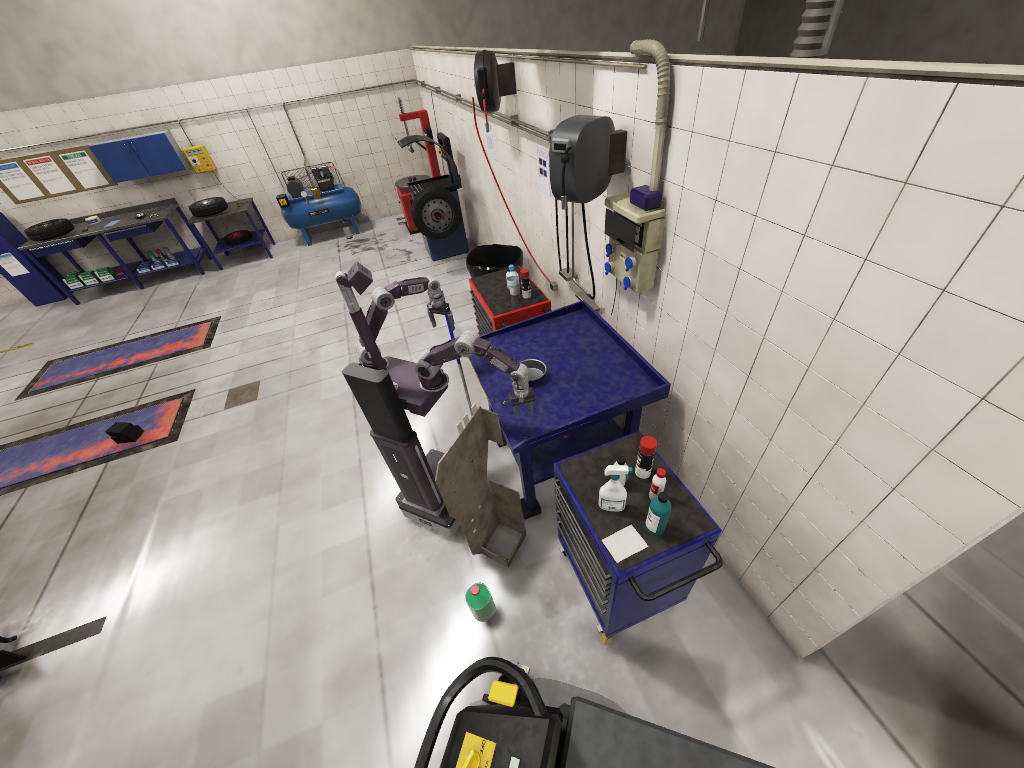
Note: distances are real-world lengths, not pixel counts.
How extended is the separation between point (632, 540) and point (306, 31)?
735.8 centimetres

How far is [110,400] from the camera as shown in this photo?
4.016 m

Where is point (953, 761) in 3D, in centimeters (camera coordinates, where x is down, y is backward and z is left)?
(153.6, -162.1, -179.6)

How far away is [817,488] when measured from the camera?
4.956ft

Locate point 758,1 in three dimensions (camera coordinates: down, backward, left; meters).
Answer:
(-6.543, -6.815, -4.217)

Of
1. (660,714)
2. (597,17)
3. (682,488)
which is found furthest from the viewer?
(597,17)

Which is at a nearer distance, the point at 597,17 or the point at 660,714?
the point at 660,714

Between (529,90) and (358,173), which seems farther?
(358,173)

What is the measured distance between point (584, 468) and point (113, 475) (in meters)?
3.898

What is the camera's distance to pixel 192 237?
6319mm

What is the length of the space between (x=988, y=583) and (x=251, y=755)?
148.02 inches

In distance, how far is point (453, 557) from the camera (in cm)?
246.1

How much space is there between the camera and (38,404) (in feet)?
13.444

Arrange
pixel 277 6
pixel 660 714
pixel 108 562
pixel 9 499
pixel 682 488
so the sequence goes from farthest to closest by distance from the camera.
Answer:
pixel 277 6 → pixel 9 499 → pixel 108 562 → pixel 660 714 → pixel 682 488

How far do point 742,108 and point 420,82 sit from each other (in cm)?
588.6

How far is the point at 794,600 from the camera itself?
1.824 metres

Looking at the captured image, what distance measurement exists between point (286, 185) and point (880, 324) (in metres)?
7.443

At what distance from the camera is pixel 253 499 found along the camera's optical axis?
294.0 cm

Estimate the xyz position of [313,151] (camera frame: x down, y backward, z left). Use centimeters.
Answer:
(-360.9, -618.4, 308.1)

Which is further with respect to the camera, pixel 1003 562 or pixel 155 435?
pixel 155 435

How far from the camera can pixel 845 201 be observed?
111.7 centimetres

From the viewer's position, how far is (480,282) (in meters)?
3.268

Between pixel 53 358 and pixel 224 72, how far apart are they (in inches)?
166.98
